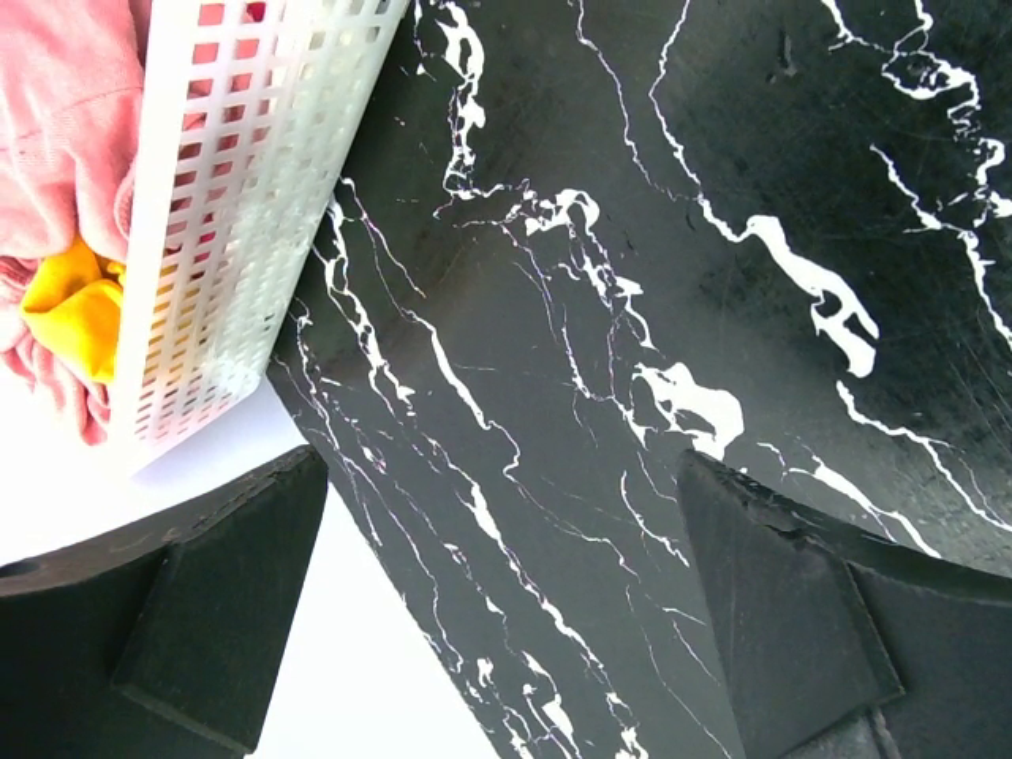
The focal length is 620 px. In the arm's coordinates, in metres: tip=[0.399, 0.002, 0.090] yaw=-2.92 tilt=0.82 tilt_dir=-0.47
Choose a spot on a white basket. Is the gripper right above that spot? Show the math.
White basket: pixel (206, 299)
Going straight down, the gripper lands at: (655, 376)
Gap right in the picture ≈ -0.170 m
Gap up in the picture ≈ 0.011 m
Picture right, in the arm's axes = (cos(yaw), sin(yaw)) = (cos(-2.92), sin(-2.92)) = (-0.976, -0.220)
Picture up, in the arm's axes = (-sin(yaw), cos(yaw)) = (0.220, -0.976)
Move = gap right * picture right + gap up * picture up = -0.170 * (-0.976, -0.220) + 0.011 * (0.220, -0.976) = (0.168, 0.027) m
Goal = tip + move = (0.399, 0.002) + (0.168, 0.027) = (0.567, 0.029) m
Length of the move = sqrt(0.168^2 + 0.027^2) = 0.170 m
Lined up (within 0.02 m)? 0.170 >= 0.02, so no
